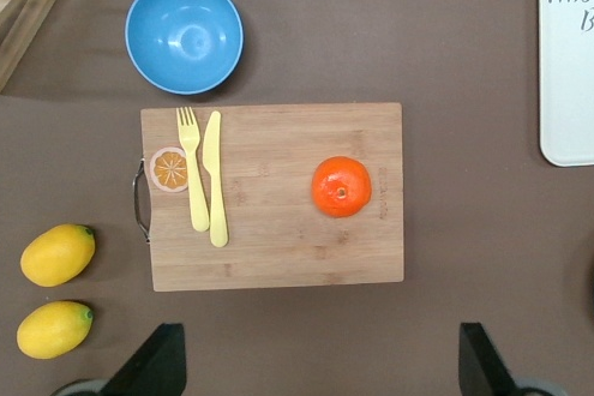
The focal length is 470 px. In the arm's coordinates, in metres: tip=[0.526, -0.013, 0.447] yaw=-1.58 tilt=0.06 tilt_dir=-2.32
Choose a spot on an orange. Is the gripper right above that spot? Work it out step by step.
Orange: pixel (342, 189)
Going straight down, the gripper lands at: (330, 168)
Error right in the picture ≈ 0.013 m
Error up in the picture ≈ -0.024 m
Picture right, in the arm's axes = (cos(yaw), sin(yaw)) = (cos(-1.58), sin(-1.58)) = (-0.009, -1.000)
Picture up, in the arm's axes = (-sin(yaw), cos(yaw)) = (1.000, -0.009)
Move = error right × picture right + error up × picture up = 0.013 × (-0.009, -1.000) + (-0.024) × (1.000, -0.009) = (-0.024, -0.013) m
Goal = tip + move = (0.526, -0.013) + (-0.024, -0.013) = (0.502, -0.026) m
Length of the move = √((-0.024)² + (-0.013)²) = 0.027 m
Lined up (within 0.02 m)? 0.027 ≥ 0.02, so no
